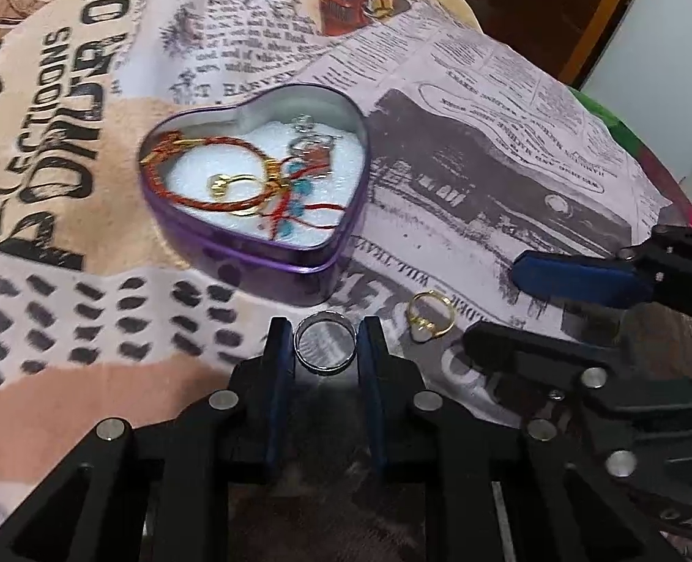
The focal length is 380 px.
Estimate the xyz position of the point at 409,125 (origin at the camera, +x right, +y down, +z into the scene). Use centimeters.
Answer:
(3.6, -8.6, 19.4)

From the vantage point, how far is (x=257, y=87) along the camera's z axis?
200 millimetres

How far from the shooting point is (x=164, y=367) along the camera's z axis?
0.10m

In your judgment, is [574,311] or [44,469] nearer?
[44,469]

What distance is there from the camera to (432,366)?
0.13 metres

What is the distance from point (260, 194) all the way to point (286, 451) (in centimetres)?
9.0

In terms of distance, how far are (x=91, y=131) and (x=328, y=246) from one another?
0.15 meters

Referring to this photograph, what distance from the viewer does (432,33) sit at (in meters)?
0.24

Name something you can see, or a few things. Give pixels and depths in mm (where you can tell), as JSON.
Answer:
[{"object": "purple heart-shaped tin", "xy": [266, 251], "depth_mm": 116}, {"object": "thin gold ring", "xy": [426, 314]}, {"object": "silver band ring", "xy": [325, 344]}]

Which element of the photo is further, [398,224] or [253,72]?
[253,72]

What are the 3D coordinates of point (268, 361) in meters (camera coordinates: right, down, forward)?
(-0.020, 0.022, 0.096)

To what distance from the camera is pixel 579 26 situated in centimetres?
117.1

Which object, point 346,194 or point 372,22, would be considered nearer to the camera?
point 346,194

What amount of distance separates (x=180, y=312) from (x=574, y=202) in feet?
0.64

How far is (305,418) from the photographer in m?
0.11

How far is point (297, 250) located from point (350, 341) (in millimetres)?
40

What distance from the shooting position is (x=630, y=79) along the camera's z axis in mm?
746

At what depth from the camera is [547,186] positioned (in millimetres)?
179
